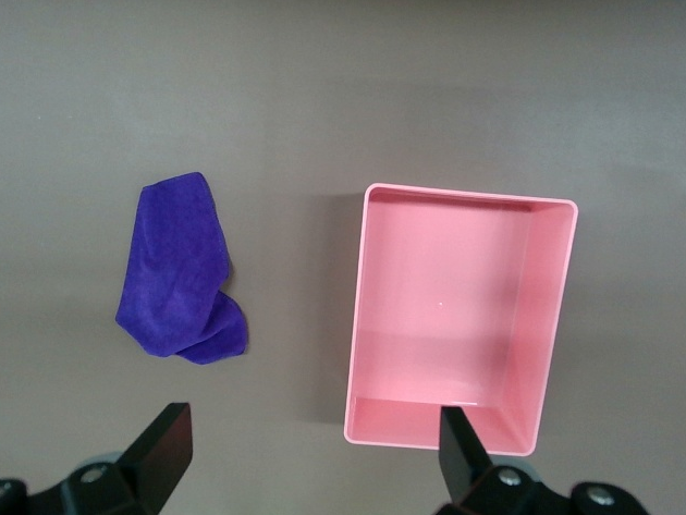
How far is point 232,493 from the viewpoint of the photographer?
646 mm

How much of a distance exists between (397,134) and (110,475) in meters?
0.513

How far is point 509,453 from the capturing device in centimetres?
51.9

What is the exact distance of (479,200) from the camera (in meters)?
0.558

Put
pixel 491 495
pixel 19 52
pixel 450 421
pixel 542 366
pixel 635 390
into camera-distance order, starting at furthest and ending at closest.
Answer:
pixel 635 390
pixel 19 52
pixel 542 366
pixel 450 421
pixel 491 495

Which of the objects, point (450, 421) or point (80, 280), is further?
point (80, 280)

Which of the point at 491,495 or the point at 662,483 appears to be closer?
the point at 491,495

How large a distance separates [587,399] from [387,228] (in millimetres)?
387

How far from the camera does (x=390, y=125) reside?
1.809ft

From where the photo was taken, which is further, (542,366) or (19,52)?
(19,52)

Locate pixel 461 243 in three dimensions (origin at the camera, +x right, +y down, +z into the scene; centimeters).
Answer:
(16.0, -1.9, 57.1)

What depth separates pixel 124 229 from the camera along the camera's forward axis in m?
0.584

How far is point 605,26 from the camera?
52.5cm

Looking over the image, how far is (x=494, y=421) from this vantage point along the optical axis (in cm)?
57.3

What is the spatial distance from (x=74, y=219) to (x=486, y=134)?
22.46 inches

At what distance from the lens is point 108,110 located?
557mm

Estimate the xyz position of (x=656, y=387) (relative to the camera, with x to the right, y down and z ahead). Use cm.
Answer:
(45.4, 18.8, 59.9)

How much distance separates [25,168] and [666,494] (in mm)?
1041

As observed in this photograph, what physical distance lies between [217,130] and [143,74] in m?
0.117

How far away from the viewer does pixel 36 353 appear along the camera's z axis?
2.020 ft

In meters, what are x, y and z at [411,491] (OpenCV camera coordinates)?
(0.104, 0.358, 0.636)

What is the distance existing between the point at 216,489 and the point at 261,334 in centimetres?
26.4

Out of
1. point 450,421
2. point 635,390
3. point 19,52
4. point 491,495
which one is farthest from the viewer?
point 635,390
